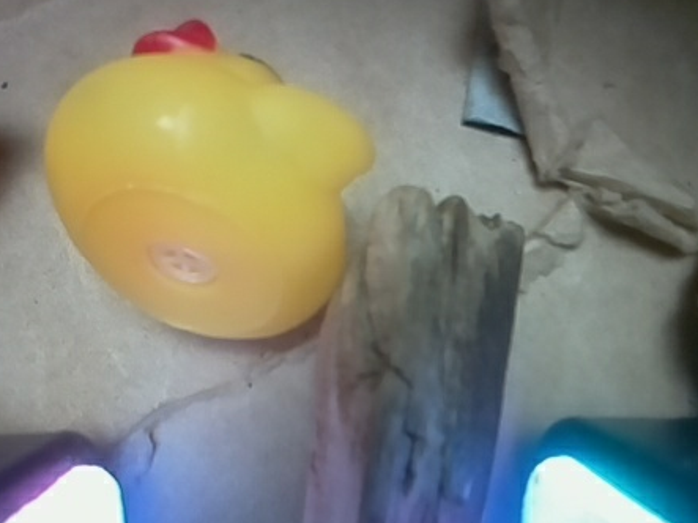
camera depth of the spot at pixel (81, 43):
0.105m.
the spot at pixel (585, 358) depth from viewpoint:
0.097m.
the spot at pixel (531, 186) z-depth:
0.106m.
